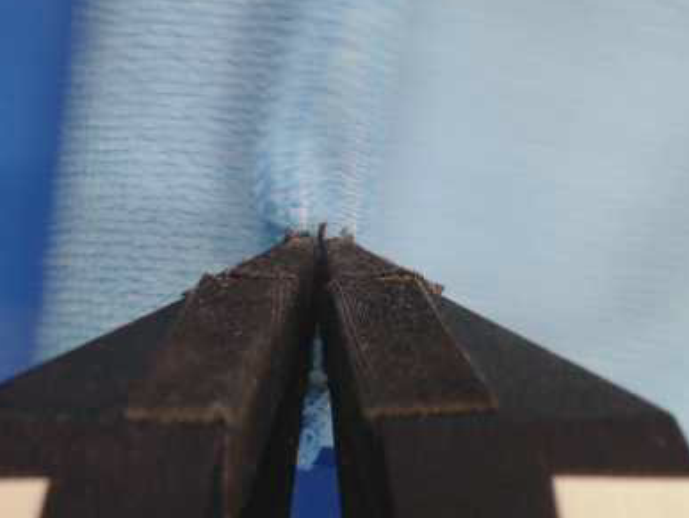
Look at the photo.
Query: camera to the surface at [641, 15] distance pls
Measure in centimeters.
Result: around 18.3 centimeters
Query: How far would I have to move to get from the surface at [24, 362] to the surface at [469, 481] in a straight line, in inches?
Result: around 4.3 inches
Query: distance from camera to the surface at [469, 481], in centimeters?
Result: around 8.9 centimeters
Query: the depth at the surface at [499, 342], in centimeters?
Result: around 11.5 centimeters
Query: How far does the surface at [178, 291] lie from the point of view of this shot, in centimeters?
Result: around 17.4 centimeters
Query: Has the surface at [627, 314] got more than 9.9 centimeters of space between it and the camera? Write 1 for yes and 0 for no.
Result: 1
